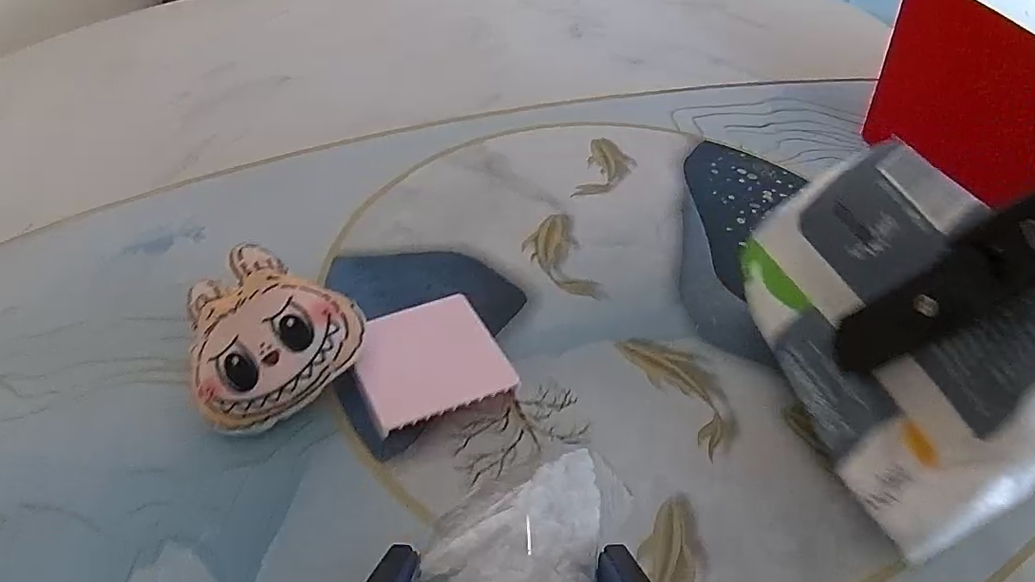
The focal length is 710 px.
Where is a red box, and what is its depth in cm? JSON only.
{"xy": [1002, 87], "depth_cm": 25.1}
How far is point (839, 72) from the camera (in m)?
0.42
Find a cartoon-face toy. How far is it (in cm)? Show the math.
Location: (274, 340)
Edge pixels: (195, 397), (317, 284)
Size in pixels = √((317 - 195)² + (397 - 284)²) = 166 px
Physical size ≈ 4.8 cm
Distance from the camera = focal length · physical size / size in pixels = 710 · 4.8 / 166 = 20.5 cm
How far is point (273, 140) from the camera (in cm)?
31.2
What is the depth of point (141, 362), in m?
0.22
